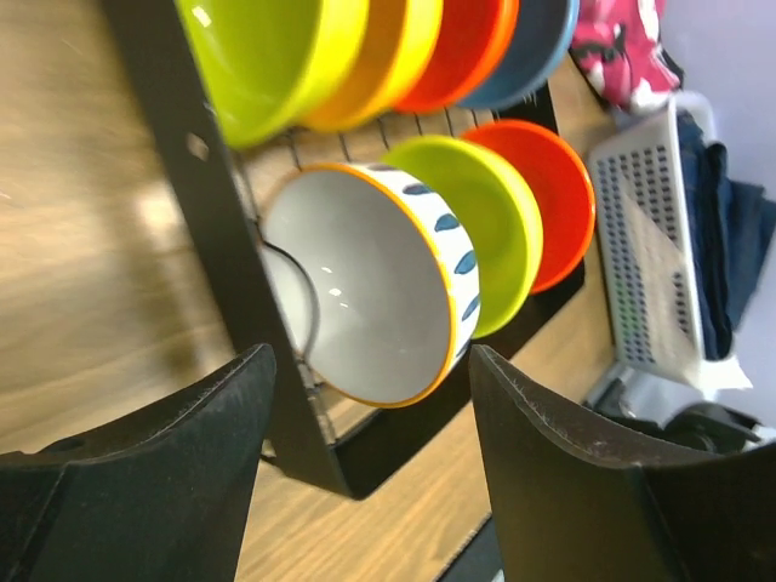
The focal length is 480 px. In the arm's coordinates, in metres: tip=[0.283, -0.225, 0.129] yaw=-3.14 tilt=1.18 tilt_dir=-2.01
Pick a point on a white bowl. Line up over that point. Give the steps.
White bowl: at (365, 297)
Spot straight below the gripper: (296, 355)
Offset right in the picture ≈ 0.045 m
Offset up in the picture ≈ 0.026 m
Picture right, in the arm's axes = (cos(yaw), sin(yaw)) = (cos(-3.14), sin(-3.14)) = (-1.000, -0.002)
Picture up, in the arm's axes = (-sin(yaw), cos(yaw)) = (0.002, -1.000)
Move = offset right * picture right + offset up * picture up = 0.045 * (-1.000, -0.002) + 0.026 * (0.002, -1.000) = (-0.045, -0.026) m
Target = tip + move = (0.283, -0.225) + (-0.045, -0.026) = (0.238, -0.251) m
Length of the move = sqrt((-0.045)^2 + (-0.026)^2) = 0.052 m
Lined up before the move (within 0.02 m)? 0.052 >= 0.02, so no
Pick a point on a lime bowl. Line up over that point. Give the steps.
Lime bowl: at (491, 232)
Spot straight below the gripper: (296, 355)
Offset right in the picture ≈ 0.102 m
Offset up in the picture ≈ 0.062 m
Picture right, in the arm's axes = (cos(yaw), sin(yaw)) = (cos(-3.14), sin(-3.14)) = (-1.000, -0.002)
Picture up, in the arm's axes = (-sin(yaw), cos(yaw)) = (0.002, -1.000)
Move = offset right * picture right + offset up * picture up = 0.102 * (-1.000, -0.002) + 0.062 * (0.002, -1.000) = (-0.102, -0.062) m
Target = tip + move = (0.283, -0.225) + (-0.102, -0.062) = (0.181, -0.287) m
Length of the move = sqrt((-0.102)^2 + (-0.062)^2) = 0.119 m
Lined up before the move (within 0.02 m)? 0.119 >= 0.02, so no
